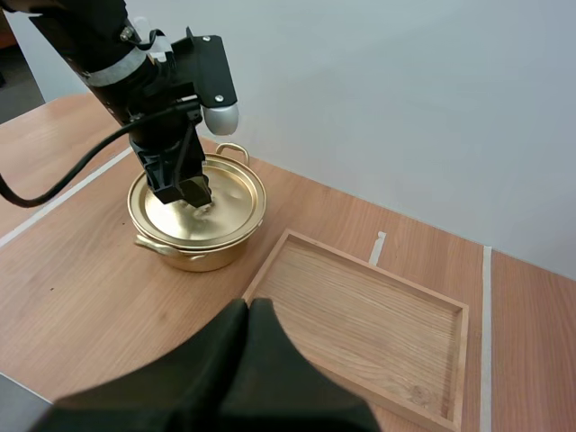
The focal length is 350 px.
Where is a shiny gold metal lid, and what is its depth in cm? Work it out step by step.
Position in the image: (214, 225)
Edge pixels: (136, 227), (260, 182)
Apparent size = sqrt((260 - 136)^2 + (227 - 182)^2) = 132 px
Actual size: about 16.6 cm
Distance = focal length * actual size / apparent size = 350 * 16.6 / 132 = 44.0 cm
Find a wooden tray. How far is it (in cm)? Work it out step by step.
Position in the image: (381, 333)
Edge pixels: (256, 277), (464, 375)
Apparent size = sqrt((464 - 256)^2 + (375 - 277)^2) = 230 px
Actual size: about 25.5 cm
Distance = focal length * actual size / apparent size = 350 * 25.5 / 230 = 38.8 cm
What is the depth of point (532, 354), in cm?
43.0
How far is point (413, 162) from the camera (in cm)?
50.7
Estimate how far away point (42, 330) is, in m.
0.370
